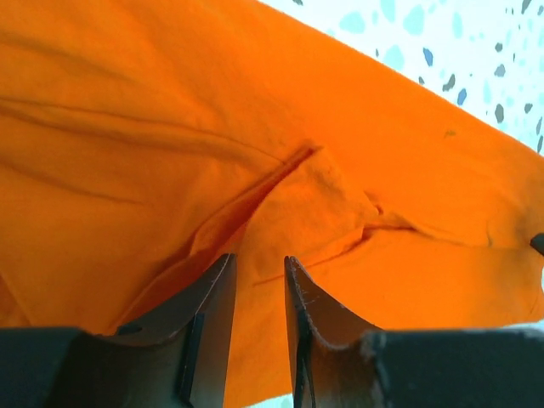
Measured sideways from the fingers, the position of the orange t-shirt at (178,133) is 3.0 cm left.
The along-axis distance from the fingertips to the orange t-shirt at (178,133) works out to 2.5 cm.
